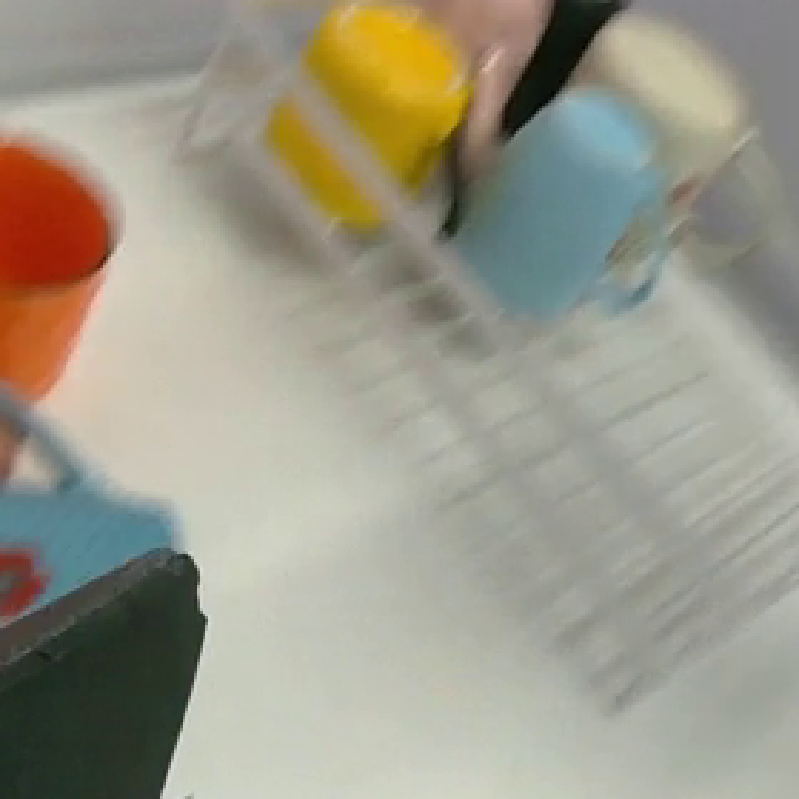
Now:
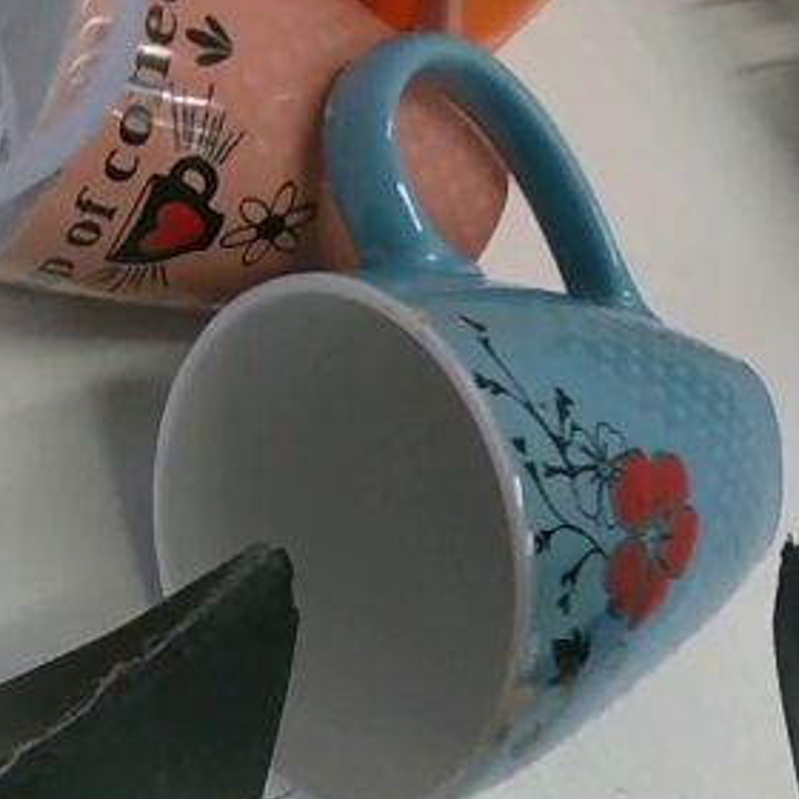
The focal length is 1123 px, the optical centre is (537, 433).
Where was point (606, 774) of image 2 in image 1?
hidden
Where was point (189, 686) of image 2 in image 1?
on the gripper
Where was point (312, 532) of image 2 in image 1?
out of view
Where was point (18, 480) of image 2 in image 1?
out of view
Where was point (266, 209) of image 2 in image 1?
out of view
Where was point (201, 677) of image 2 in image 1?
on the gripper
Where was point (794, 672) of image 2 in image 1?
on the gripper
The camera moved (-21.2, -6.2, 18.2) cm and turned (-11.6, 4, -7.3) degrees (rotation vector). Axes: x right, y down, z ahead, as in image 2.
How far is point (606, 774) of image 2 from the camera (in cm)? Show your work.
In image 1: hidden, so can't triangulate
Estimated depth ≈ 23.9 cm
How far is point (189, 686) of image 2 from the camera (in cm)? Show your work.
In image 1: it moves with the camera, so can't triangulate
Estimated depth ≈ 10.6 cm
